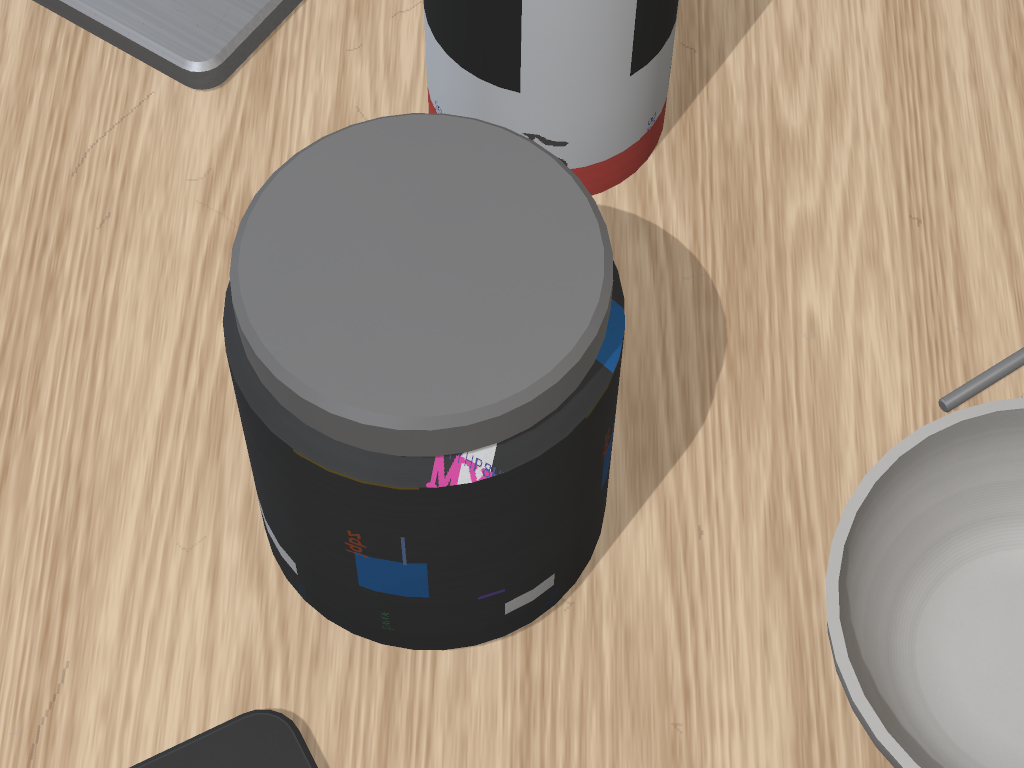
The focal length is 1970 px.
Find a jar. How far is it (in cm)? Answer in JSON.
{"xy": [427, 376], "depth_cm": 39.9}
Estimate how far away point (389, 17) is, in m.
0.594
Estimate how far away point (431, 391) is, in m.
0.397
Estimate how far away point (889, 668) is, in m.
0.477
